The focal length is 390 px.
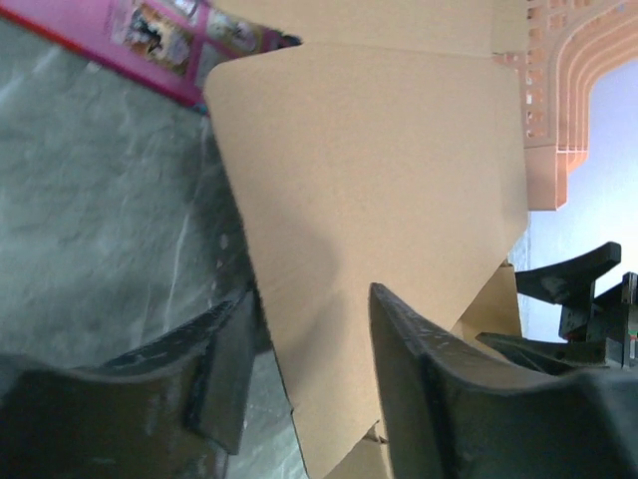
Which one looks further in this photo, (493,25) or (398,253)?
(493,25)

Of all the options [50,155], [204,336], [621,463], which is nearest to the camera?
[621,463]

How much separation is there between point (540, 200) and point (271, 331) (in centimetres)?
39.3

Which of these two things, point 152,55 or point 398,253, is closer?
point 152,55

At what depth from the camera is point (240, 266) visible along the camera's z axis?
20.0 centimetres

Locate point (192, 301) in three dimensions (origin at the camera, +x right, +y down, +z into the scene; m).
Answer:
(-0.058, 0.027, 0.179)

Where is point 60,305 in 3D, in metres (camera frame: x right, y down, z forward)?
(-0.092, 0.023, 0.138)

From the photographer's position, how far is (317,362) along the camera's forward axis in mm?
156

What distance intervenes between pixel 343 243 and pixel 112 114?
10.5 centimetres

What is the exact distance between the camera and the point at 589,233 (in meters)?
0.707

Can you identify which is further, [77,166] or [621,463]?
[77,166]

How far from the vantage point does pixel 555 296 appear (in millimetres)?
399

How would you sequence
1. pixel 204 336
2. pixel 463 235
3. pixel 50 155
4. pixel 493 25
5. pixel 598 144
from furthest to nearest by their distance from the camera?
pixel 598 144, pixel 493 25, pixel 463 235, pixel 50 155, pixel 204 336

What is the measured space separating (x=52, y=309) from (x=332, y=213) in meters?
0.109

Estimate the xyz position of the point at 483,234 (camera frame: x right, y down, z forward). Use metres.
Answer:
(0.134, -0.007, 0.313)

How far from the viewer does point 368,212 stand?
0.184m

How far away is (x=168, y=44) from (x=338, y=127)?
0.255 ft

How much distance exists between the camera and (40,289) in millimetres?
133

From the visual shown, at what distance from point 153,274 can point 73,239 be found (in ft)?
0.111

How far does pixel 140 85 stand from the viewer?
0.157 meters

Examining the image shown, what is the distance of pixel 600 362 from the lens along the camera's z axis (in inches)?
11.61

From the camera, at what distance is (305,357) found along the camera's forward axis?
15.0cm
